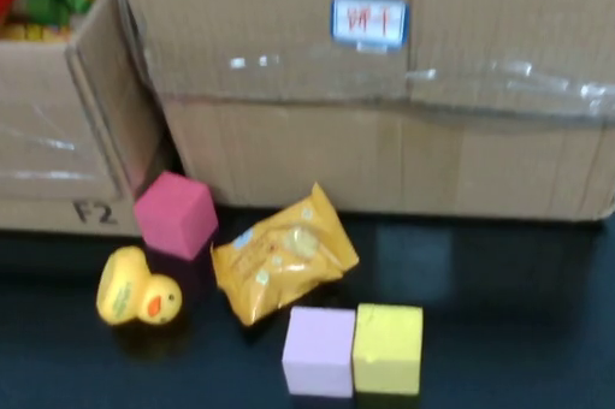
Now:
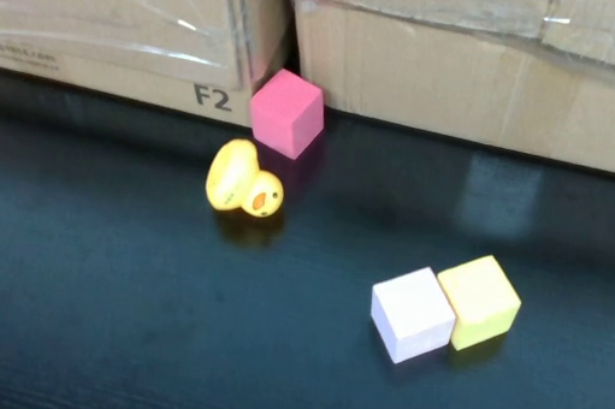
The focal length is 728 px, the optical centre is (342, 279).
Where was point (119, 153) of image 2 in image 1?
[2, 287]
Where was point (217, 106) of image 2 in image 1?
[101, 221]
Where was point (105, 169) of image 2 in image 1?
out of view
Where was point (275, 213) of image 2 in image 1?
[175, 317]
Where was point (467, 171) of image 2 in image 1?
[374, 243]
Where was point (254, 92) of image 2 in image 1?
[136, 198]
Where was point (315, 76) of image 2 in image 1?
[200, 174]
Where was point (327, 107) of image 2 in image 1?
[219, 204]
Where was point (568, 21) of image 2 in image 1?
[431, 74]
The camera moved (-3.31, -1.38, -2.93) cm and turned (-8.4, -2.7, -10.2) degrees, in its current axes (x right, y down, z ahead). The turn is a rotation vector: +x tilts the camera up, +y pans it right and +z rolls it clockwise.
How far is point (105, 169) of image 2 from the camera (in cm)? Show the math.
Same point in image 1: out of view, so can't triangulate
Depth ≈ 48.8 cm
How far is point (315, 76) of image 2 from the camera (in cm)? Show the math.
Same point in image 1: (200, 174)
Lens distortion: small
Corrected for the turn = (200, 174) rotated by (8.4, 2.7, 10.2) degrees = (262, 42)
Disparity in x = 262 − 315 = -53 px
Pixels from centre = 262 − 342 = -80 px
Depth = (focal length × move right − pixels from centre × move ahead) ÷ disparity = (728 × (-3.31) − (-80) × (-2.93)) ÷ (-53) = (-2409.68 − 234.4) ÷ (-53) = -2644.08 ÷ (-53) = 49.9 cm
